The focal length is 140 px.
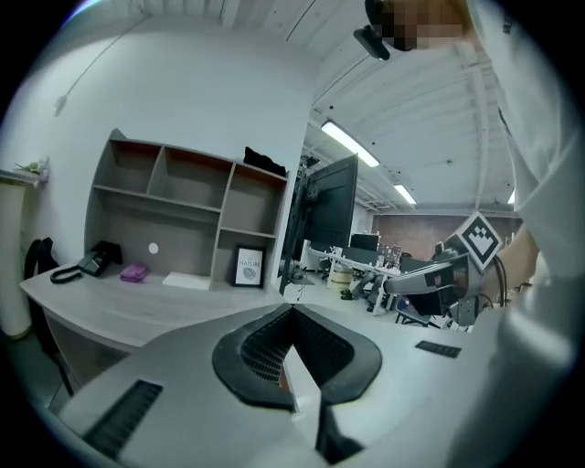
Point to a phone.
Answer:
(91, 262)

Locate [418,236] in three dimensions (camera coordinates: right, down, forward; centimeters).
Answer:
(402.6, 7.5, 345.4)

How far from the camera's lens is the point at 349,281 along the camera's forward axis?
9.172 ft

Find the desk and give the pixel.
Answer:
[119,311]

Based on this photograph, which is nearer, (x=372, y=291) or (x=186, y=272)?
(x=186, y=272)

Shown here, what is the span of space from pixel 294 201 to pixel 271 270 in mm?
908

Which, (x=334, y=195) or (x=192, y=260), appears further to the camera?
(x=334, y=195)

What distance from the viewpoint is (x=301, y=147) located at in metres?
0.781

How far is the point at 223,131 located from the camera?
1.843ft

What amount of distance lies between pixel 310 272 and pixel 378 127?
3728 mm

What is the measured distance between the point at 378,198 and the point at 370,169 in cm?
146.6

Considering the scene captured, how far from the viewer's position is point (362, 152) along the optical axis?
1.704 meters

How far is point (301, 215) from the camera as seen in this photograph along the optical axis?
1.295 meters

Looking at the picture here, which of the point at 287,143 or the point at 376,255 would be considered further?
the point at 376,255

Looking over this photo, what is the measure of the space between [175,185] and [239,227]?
1.197 ft

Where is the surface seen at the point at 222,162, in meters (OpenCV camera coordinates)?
(-0.291, -0.304, 0.508)

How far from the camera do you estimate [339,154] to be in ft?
7.855

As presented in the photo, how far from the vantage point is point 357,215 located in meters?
4.156

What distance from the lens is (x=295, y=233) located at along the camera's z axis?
1.208 meters
